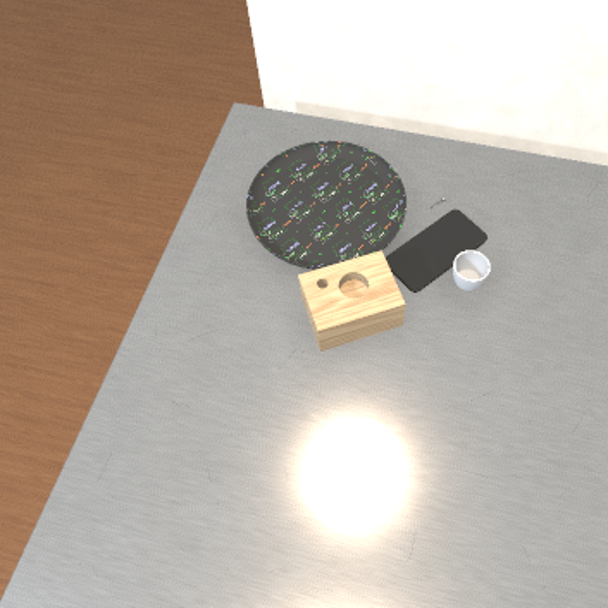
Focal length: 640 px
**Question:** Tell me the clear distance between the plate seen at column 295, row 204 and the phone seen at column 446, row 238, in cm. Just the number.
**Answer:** 1.2

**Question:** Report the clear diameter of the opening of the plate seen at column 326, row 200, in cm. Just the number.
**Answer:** 24.3

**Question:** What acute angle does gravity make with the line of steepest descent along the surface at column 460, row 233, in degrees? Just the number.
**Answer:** 90

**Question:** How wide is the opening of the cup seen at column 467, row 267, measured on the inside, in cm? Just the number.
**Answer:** 4.8

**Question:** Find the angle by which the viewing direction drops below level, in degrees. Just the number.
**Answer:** 61

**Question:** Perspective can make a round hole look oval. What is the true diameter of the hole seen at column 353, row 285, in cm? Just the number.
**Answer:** 4.1

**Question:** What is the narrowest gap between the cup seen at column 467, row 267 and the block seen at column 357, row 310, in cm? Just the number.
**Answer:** 9.2

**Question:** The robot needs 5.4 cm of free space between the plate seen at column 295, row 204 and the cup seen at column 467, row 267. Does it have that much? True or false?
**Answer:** true

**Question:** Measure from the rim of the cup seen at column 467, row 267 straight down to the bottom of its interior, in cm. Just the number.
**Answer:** 3.7

